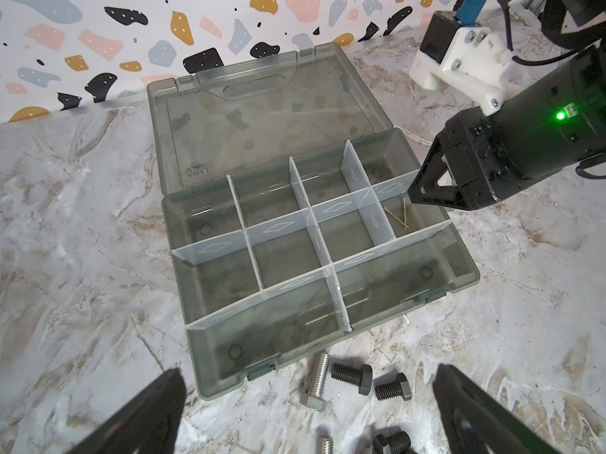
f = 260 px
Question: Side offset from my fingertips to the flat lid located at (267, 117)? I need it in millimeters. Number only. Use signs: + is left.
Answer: 60

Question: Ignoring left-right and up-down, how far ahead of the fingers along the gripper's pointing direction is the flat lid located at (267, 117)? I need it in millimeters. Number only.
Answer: 352

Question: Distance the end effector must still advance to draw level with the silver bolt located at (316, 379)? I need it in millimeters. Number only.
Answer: 115

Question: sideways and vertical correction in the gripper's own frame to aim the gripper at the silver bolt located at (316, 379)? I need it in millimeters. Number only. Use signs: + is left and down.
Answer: -7, 153

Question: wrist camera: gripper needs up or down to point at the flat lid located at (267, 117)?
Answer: up

